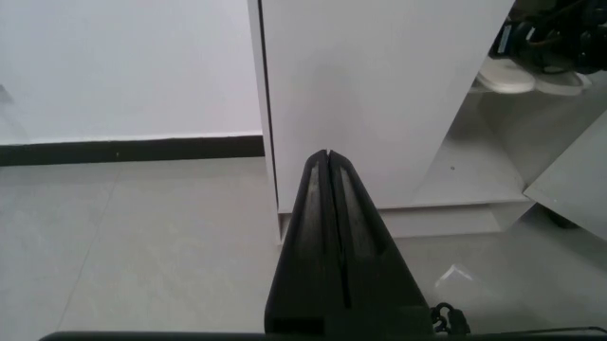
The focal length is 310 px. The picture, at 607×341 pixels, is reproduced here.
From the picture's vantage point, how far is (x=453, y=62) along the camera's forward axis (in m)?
0.353

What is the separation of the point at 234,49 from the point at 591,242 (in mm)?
899

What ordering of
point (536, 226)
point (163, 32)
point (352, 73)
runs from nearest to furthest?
point (352, 73) → point (163, 32) → point (536, 226)

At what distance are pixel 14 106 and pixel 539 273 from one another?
1.195 meters

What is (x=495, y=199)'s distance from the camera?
0.586 meters

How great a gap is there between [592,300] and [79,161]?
120.9cm

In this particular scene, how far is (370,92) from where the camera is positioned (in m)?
0.376

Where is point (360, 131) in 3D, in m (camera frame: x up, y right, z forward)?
(0.059, 0.082, 0.425)

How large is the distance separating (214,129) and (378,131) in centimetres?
45.8

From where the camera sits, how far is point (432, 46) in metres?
0.335

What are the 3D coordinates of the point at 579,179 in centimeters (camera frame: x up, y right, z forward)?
(-0.9, 47.0, 51.4)

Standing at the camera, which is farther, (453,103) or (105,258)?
(105,258)

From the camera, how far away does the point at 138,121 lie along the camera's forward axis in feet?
2.373

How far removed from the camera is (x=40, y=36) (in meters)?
0.569

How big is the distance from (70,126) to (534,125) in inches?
39.01

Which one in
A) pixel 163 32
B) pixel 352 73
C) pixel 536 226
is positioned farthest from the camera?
pixel 536 226

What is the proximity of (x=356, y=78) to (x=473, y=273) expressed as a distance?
537mm

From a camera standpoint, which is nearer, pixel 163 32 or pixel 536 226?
pixel 163 32

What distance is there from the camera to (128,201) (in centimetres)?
74.3

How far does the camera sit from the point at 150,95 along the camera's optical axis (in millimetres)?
675

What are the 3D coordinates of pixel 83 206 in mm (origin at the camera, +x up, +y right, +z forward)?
(-76, -515, 732)

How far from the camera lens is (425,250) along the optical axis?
27.00 inches

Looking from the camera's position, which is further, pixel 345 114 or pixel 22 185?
pixel 22 185
